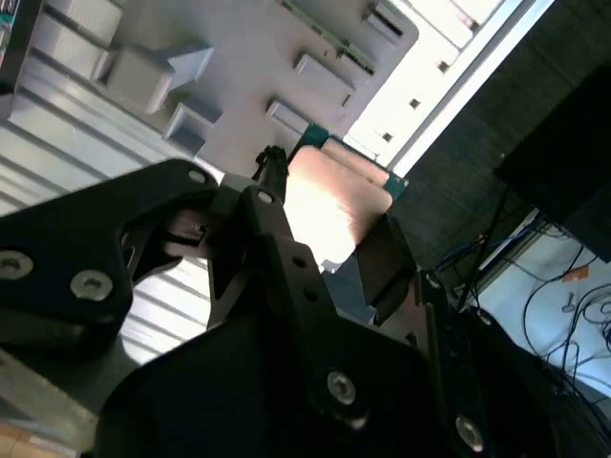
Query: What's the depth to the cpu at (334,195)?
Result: 149 mm
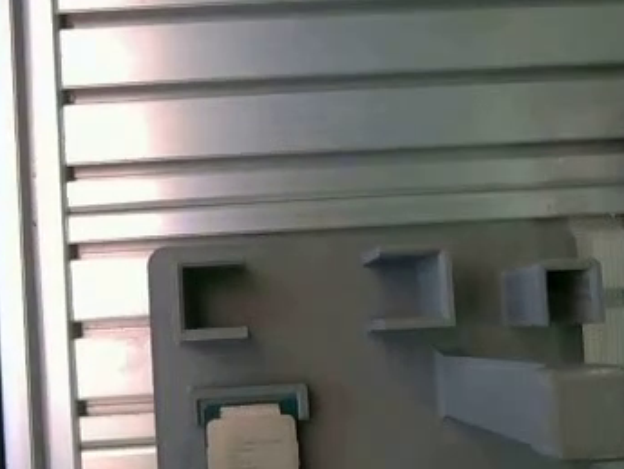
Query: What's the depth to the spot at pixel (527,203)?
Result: 386 mm
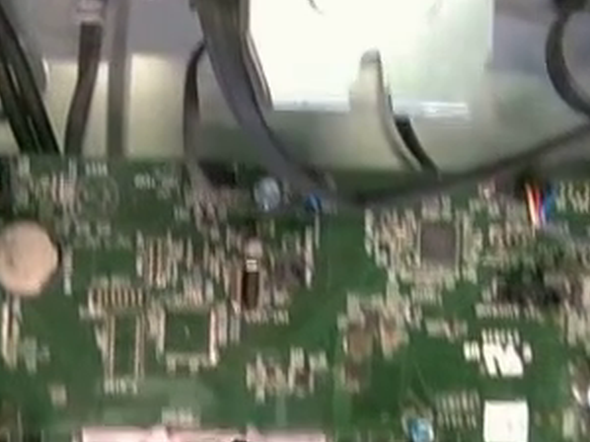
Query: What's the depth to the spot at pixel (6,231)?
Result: 217 mm
